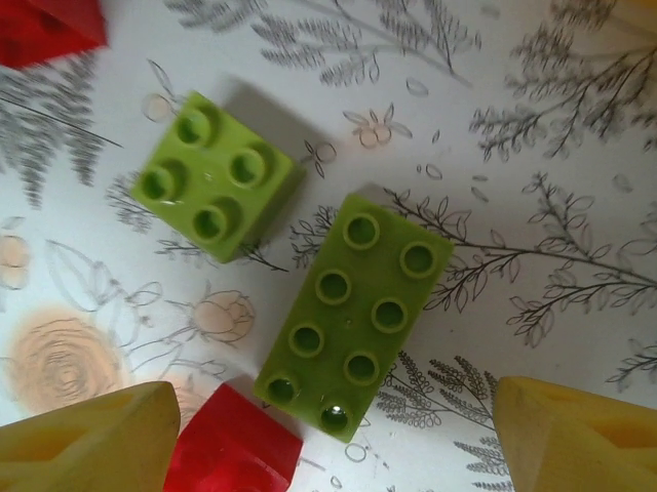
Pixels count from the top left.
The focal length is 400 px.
Q: find the forward offset of the long green brick @ 354,313 from the fingertips along the gripper's axis
A: 1.9 cm in the pointing direction.
Q: find the forward offset of the square green brick @ 210,174 from the fingertips along the gripper's axis
A: 2.7 cm in the pointing direction.
Q: In the wrist view, how should the gripper be shifted to sit in line with the long green brick @ 354,313?
A: Roughly 0.5 cm right and 1.1 cm up.
Q: what sideways move puts the gripper in line with the dark red brick @ 231,451?
A: It comes to 2.7 cm left.
Q: Identify whether the square green brick @ 210,174 is left or right of the gripper in the image.
A: For the square green brick @ 210,174, it's left.
Q: What is the up/down distance the TCP must travel in the tool frame to align with the square green brick @ 210,174?
A: 4.6 cm up in the wrist view.
